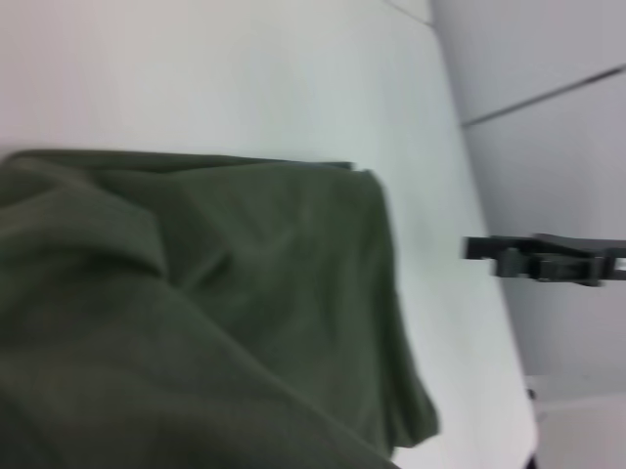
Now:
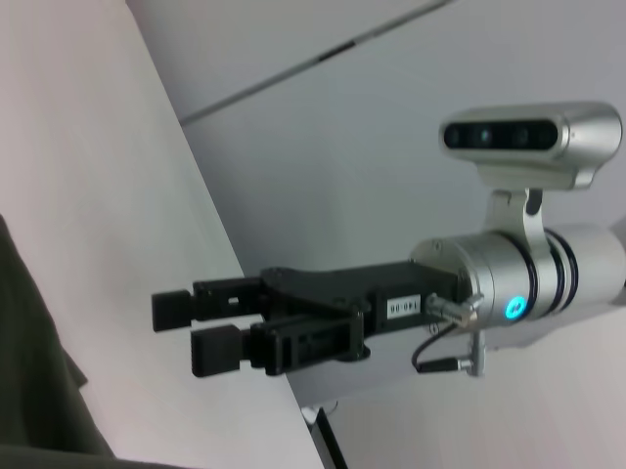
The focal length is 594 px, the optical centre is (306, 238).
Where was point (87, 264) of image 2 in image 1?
[407, 213]
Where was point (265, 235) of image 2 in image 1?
[517, 220]
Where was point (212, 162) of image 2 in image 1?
[482, 158]
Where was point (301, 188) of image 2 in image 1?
[555, 184]
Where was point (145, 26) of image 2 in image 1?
[446, 52]
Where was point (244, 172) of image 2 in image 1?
[507, 167]
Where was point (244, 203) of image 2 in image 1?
[503, 192]
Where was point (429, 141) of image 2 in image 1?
out of view
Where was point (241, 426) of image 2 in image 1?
[485, 350]
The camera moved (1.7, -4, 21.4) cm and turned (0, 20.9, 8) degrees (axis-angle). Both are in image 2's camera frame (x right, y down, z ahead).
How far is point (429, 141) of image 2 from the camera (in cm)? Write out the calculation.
In image 1: out of view, so can't triangulate
Depth ~ 61.2 cm
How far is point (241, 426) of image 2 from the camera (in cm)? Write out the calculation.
In image 1: (485, 350)
Lens distortion: small
Without the rotation = (485, 350) rotated by (0, -20.9, -8) degrees = (277, 335)
Parallax in y = 335 - 426 = -91 px
Pixels from centre = 335 - 238 = 97 px
Depth = (focal length * move down - pixels from centre * move ahead) / parallax = (594 * (-4) - 97 * 21.4) / (-91) = (-2376 - 2075.8) / (-91) = -4451.8 / (-91) = 48.9 cm
